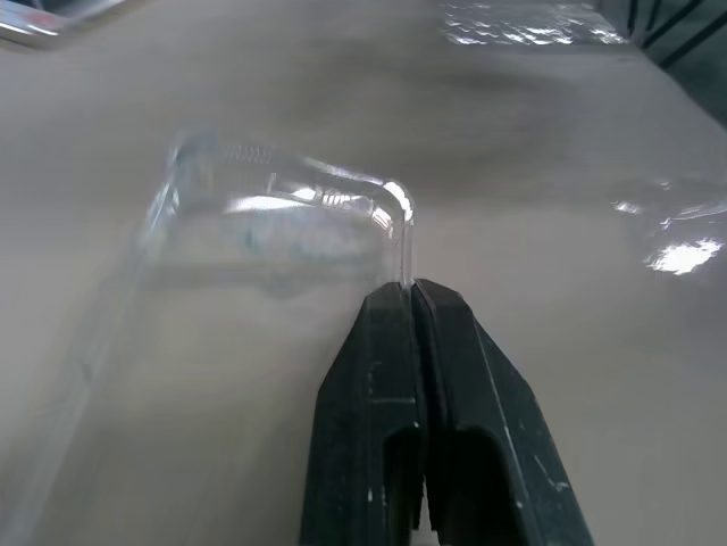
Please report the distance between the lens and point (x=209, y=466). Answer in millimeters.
79 mm
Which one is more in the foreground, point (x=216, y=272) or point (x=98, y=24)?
point (x=216, y=272)
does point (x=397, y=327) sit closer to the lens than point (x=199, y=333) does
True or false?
true
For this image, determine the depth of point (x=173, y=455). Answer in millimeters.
80 mm
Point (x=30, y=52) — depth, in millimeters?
170 mm
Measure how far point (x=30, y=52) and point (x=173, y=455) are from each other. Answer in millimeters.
175 mm
